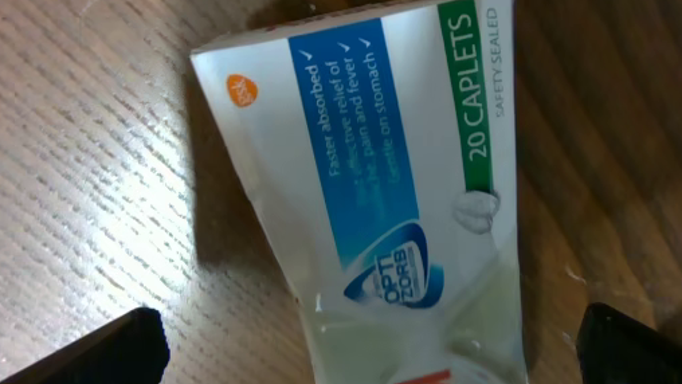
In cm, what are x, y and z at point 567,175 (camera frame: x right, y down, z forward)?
(5.7, -0.4, 10.7)

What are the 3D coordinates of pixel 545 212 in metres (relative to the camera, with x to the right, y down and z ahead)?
(0.053, 0.005, 0.111)

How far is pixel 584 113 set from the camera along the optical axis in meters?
0.101

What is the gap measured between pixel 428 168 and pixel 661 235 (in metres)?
0.086

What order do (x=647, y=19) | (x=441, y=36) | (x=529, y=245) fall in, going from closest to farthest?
(x=441, y=36) → (x=647, y=19) → (x=529, y=245)

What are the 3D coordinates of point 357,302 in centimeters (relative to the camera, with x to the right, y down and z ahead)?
(0.3, 2.0, 7.9)

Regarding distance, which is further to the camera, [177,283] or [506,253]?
[177,283]

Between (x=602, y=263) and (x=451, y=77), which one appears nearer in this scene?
(x=451, y=77)

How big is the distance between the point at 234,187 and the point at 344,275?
0.043 metres

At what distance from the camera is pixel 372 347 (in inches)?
3.28

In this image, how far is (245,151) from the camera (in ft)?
0.230

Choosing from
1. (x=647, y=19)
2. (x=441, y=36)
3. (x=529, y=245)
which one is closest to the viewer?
(x=441, y=36)

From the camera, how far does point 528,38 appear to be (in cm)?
9.4

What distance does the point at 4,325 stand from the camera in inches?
4.83

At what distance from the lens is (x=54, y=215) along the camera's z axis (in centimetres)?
11.0

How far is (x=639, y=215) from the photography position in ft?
0.366

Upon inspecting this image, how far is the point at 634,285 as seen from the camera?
12.0 centimetres

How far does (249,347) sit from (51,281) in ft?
0.178

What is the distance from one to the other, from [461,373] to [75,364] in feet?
0.224

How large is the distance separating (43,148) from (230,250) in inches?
1.93

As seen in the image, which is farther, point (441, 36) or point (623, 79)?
point (623, 79)

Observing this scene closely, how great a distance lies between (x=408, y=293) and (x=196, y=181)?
5.8 cm

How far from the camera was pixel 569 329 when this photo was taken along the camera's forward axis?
8.3 centimetres
